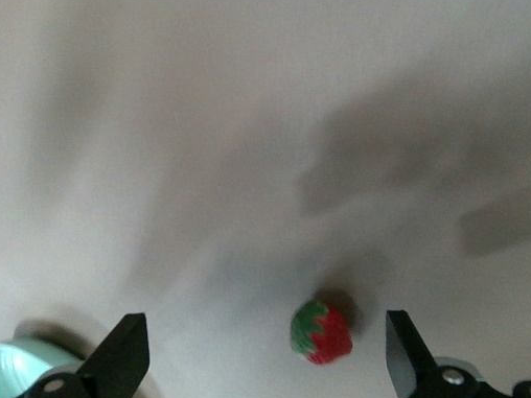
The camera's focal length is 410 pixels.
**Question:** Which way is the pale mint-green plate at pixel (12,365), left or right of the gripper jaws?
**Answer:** Left, I think.

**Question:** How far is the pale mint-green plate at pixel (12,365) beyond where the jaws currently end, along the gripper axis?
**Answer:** Still 200 millimeters.

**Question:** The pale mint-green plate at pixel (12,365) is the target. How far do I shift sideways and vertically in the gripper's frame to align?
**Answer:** Move the gripper 253 millimeters left and 147 millimeters down.

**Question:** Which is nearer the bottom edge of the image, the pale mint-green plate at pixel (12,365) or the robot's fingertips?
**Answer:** The pale mint-green plate at pixel (12,365) is nearer the bottom of the image than the robot's fingertips.

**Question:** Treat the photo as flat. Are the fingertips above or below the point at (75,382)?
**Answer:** In the photo, the fingertips are above the point at (75,382).

